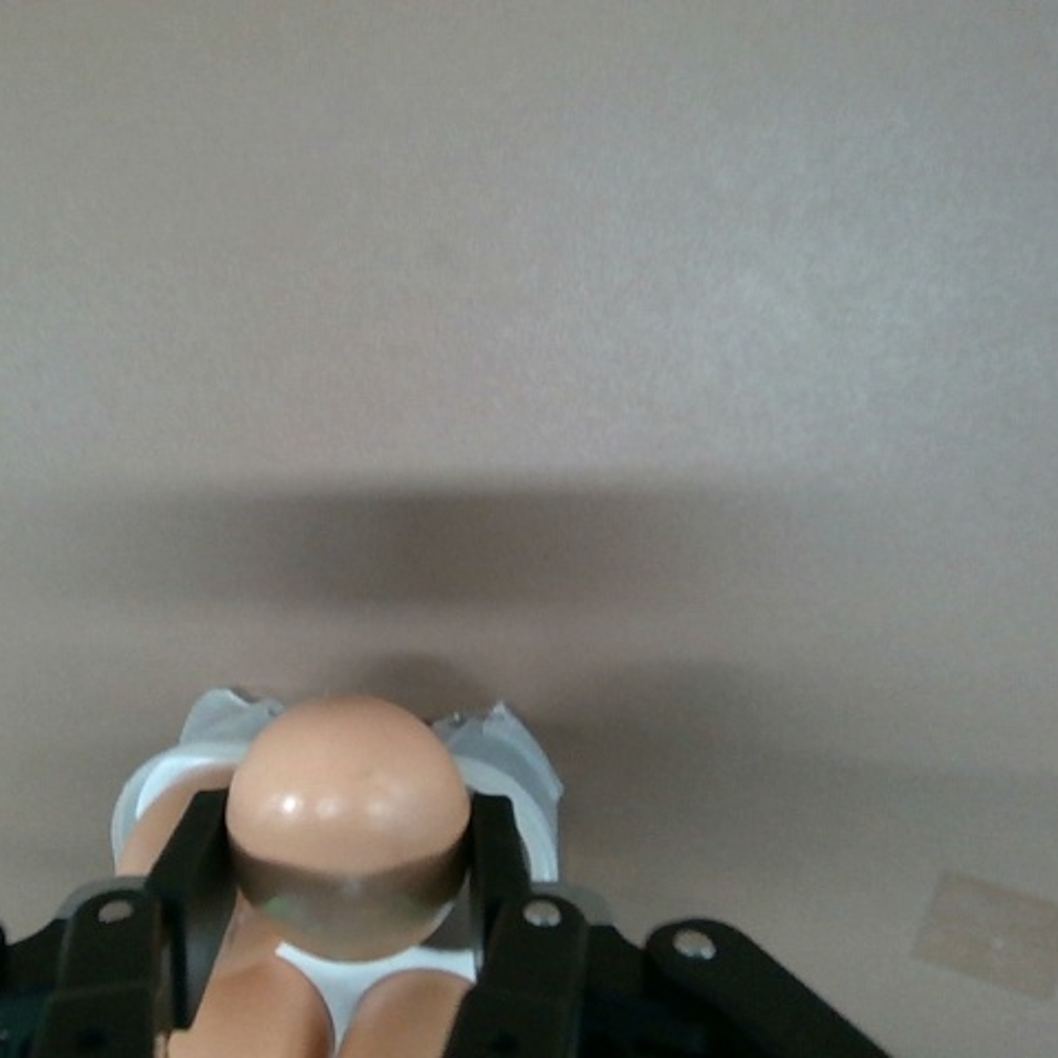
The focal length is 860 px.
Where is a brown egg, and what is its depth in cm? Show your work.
Position in the image: (347, 805)
Edge pixels: (348, 699), (348, 959)
Size in the image = 959 − 699 = 260 px
True size ≈ 4.3 cm
Depth = focal length × true size / size in the image = 860 × 4.3 / 260 = 14.2 cm
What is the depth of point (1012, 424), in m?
0.177
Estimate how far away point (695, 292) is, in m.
0.187
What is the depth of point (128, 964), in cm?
10.6
